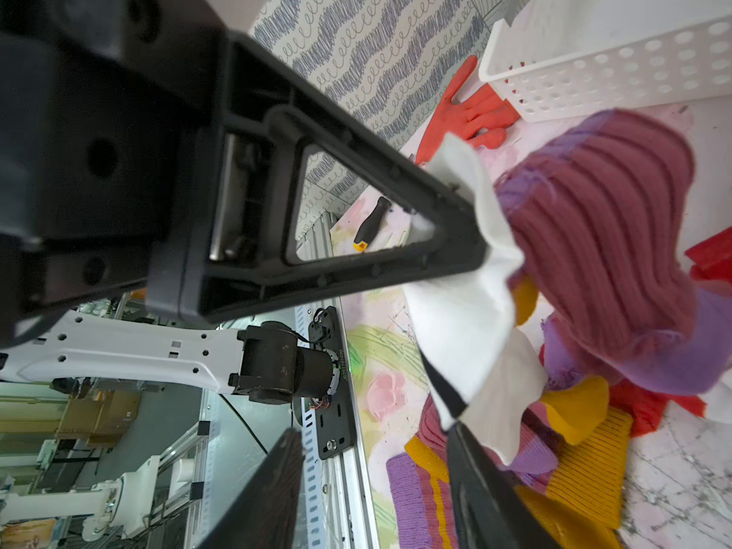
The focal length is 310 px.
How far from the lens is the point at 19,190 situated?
0.05 m

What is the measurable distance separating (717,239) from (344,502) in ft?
1.37

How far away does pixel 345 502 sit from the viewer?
38.2 centimetres

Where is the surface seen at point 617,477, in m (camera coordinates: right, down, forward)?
(0.166, 0.125, 0.202)

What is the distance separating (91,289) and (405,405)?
1.103 ft

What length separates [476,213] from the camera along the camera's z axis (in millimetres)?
86

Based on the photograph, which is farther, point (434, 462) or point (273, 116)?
point (434, 462)

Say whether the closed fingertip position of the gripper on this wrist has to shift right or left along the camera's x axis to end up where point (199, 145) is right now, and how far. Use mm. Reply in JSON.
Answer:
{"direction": "left", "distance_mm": 40}

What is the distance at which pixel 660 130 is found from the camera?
0.317ft

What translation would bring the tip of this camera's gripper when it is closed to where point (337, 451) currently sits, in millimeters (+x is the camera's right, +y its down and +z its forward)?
(-38, 164, 306)

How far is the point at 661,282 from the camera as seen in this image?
0.11 meters

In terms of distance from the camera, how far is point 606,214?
0.10 meters

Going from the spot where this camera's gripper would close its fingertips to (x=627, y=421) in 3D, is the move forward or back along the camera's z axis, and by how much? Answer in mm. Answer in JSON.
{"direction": "forward", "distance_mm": 108}

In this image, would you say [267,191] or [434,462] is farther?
[434,462]

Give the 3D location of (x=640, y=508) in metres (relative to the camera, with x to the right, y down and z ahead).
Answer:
(0.177, 0.141, 0.199)

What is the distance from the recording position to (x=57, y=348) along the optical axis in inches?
11.56

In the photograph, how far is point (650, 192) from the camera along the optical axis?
0.324 ft

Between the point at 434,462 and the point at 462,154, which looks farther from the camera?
the point at 434,462

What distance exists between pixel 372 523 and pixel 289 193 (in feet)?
1.25

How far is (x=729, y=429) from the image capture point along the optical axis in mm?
179

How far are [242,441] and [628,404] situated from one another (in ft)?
2.03

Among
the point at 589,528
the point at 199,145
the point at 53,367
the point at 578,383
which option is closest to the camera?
the point at 199,145

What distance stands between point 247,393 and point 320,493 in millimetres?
167

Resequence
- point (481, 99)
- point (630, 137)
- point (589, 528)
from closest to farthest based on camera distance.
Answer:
point (630, 137) → point (589, 528) → point (481, 99)

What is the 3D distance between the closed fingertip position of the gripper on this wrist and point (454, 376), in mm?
32

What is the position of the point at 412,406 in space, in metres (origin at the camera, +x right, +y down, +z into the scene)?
(0.053, 0.137, 0.347)

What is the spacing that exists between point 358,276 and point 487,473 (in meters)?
0.05
